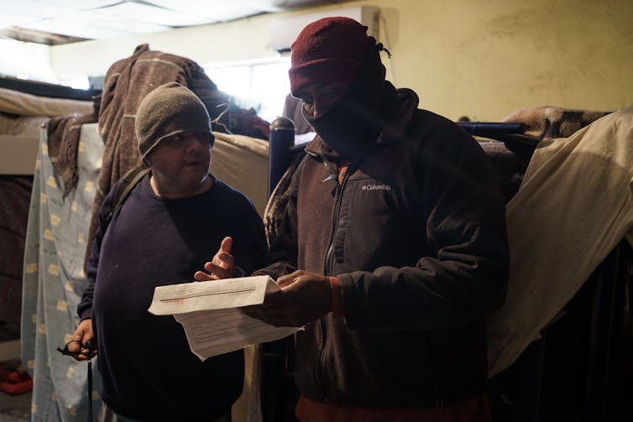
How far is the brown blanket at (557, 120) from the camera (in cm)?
135.3
